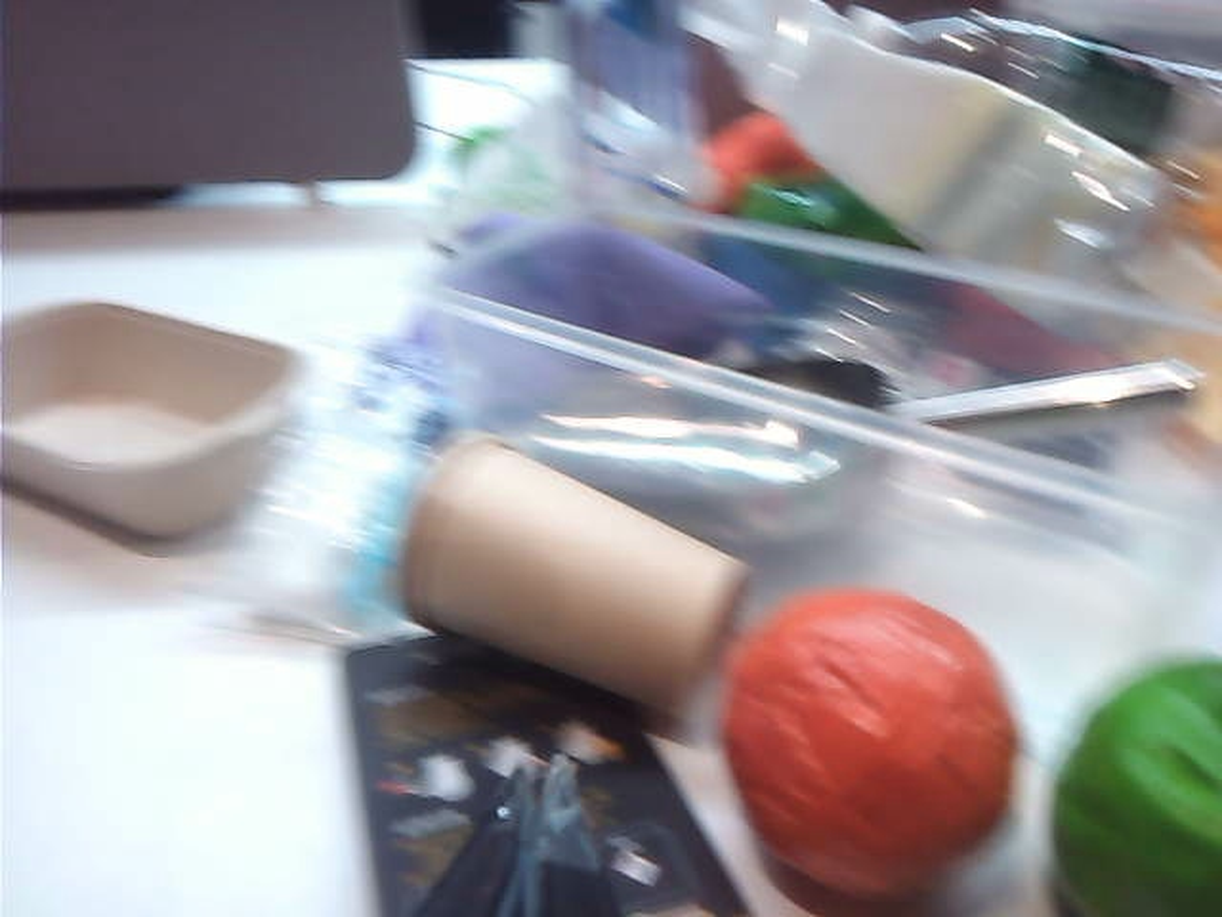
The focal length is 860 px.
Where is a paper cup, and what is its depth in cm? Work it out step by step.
Pixel: (564, 575)
Edges: (539, 663), (613, 499)
Span in pixels = √((613 − 539)² + (663 − 499)²) = 180 px
True span ≈ 5.7 cm
Distance = focal length × true span / span in pixels = 860 × 5.7 / 180 = 27.2 cm
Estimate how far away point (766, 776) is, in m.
0.21
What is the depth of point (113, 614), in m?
0.32
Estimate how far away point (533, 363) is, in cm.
30.8
